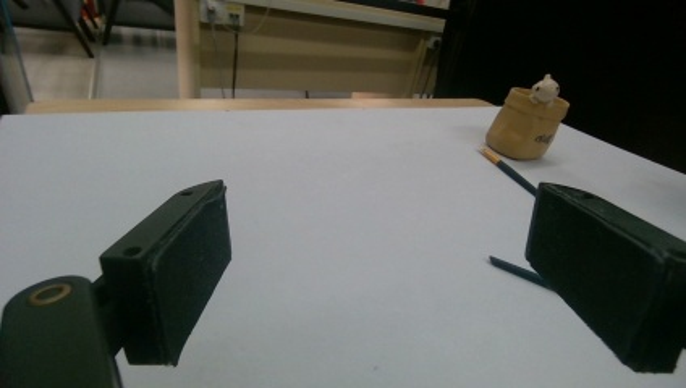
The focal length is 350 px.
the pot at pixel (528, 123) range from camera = 427 millimetres
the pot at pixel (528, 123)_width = 73 millimetres
